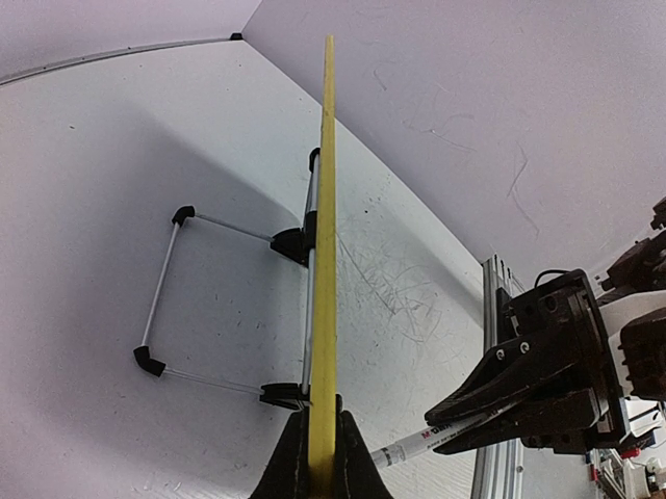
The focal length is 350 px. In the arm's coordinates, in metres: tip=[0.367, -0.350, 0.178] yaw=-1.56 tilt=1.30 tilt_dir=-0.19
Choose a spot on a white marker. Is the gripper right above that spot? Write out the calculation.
White marker: pixel (431, 437)
Where the gripper would land: (176, 467)
Offset right in the picture ≈ 0.066 m
Offset up in the picture ≈ 0.005 m
Picture right, in the arm's axes = (cos(yaw), sin(yaw)) = (cos(-1.56), sin(-1.56)) = (0.011, -1.000)
Picture up, in the arm's axes = (-sin(yaw), cos(yaw)) = (1.000, 0.011)
Move = offset right × picture right + offset up × picture up = 0.066 × (0.011, -1.000) + 0.005 × (1.000, 0.011) = (0.006, -0.066) m
Goal = tip + move = (0.367, -0.350) + (0.006, -0.066) = (0.373, -0.416) m
Length of the move = √(0.006² + (-0.066)²) = 0.066 m
Lined up (within 0.02 m)? 0.066 ≥ 0.02, so no
